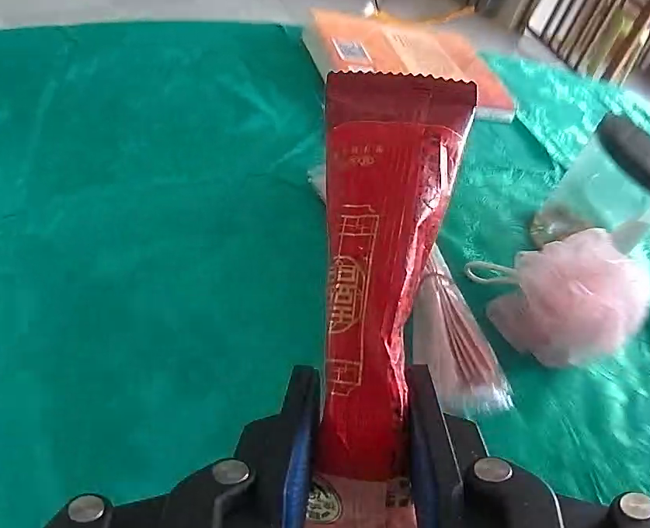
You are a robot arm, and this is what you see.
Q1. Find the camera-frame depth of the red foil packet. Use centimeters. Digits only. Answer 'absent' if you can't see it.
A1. 11.0

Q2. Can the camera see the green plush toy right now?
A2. No

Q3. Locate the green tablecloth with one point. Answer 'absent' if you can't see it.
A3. (x=118, y=191)

